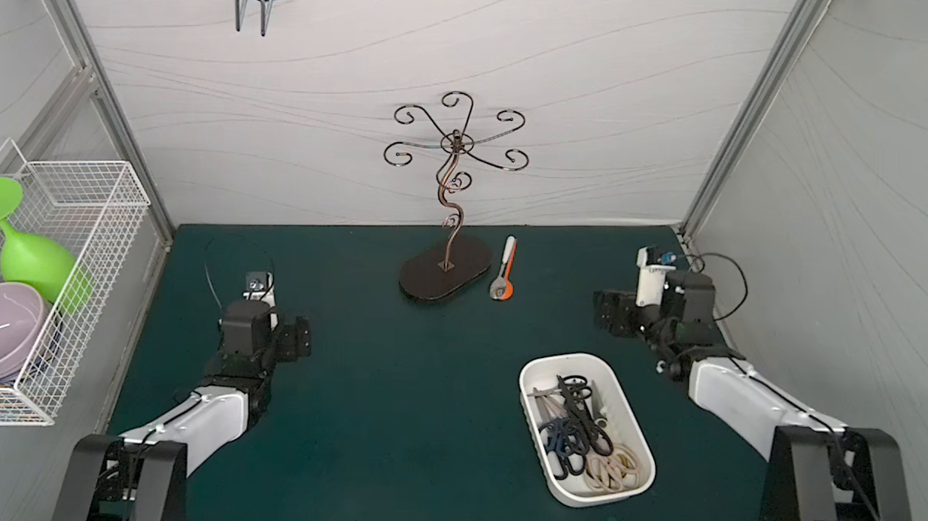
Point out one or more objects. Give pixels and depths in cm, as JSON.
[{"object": "green plastic goblet", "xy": [28, 258], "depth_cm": 64.6}, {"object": "white wire basket", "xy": [83, 210], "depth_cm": 82.2}, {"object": "dark metal jewelry stand", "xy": [455, 146], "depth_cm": 92.3}]
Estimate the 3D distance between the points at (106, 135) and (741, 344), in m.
1.299
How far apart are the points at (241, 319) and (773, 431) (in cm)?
58.7
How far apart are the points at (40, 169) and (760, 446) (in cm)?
95.0
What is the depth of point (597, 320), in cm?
87.2
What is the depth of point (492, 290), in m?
1.141
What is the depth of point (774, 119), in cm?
100.8
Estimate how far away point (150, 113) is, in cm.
103.8
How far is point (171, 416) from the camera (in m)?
0.562
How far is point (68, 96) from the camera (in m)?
0.881
